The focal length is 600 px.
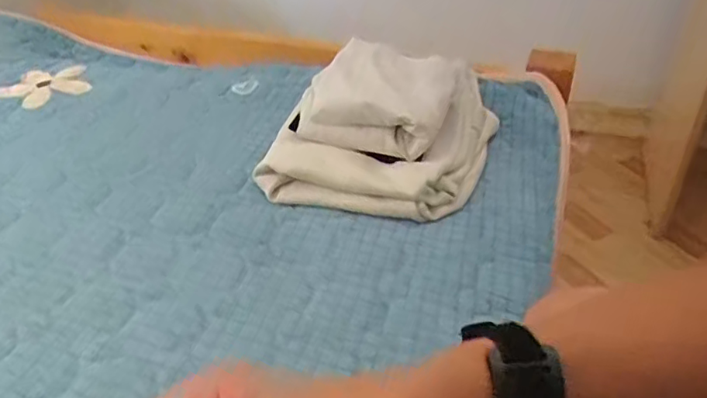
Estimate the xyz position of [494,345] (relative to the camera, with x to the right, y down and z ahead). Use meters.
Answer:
(0.070, 0.073, 0.299)

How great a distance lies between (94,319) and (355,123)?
346mm

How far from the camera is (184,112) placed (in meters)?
0.868

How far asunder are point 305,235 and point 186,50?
63.5 centimetres

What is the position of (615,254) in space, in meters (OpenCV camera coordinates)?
(0.563, 0.118, 1.282)

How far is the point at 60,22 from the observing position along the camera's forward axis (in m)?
1.169

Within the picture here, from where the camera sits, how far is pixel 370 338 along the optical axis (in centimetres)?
52.2

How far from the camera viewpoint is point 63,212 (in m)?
0.690

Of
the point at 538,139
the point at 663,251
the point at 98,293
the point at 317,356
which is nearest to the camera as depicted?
the point at 317,356

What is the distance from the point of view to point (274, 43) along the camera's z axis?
1161 millimetres

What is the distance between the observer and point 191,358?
1.666 ft

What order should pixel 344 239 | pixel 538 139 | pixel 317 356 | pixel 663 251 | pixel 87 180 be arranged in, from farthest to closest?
1. pixel 663 251
2. pixel 538 139
3. pixel 87 180
4. pixel 344 239
5. pixel 317 356

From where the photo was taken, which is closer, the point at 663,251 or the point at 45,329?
the point at 45,329

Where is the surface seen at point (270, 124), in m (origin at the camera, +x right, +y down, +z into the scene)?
(-0.116, -0.103, 0.828)

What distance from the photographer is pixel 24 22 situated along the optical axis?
115.6cm

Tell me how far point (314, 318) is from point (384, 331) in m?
0.066

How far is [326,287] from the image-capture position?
0.575m

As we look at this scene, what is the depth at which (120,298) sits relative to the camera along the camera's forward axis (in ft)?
1.866

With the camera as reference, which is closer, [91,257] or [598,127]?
[91,257]

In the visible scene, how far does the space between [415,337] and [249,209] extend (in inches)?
10.31

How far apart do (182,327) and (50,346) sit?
113 mm

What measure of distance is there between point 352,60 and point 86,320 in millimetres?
406
